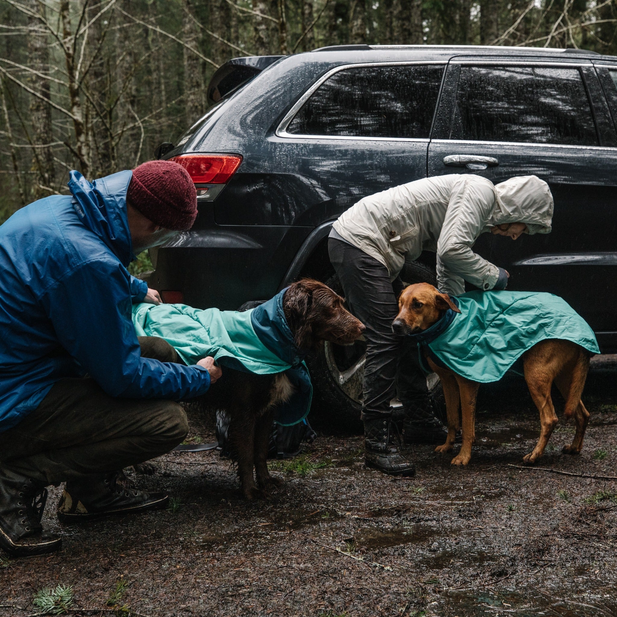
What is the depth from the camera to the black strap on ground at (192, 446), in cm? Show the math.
Edges: (173, 449), (217, 446)
True span parallel to the image plane ≈ 30.6 cm
Span in the image = √((217 - 173)² + (449 - 446)²) = 44 px
Focal length ≈ 620 px
Distance from the camera = focal length · true span / span in the image = 620 · 30.6 / 44 = 431.2 cm
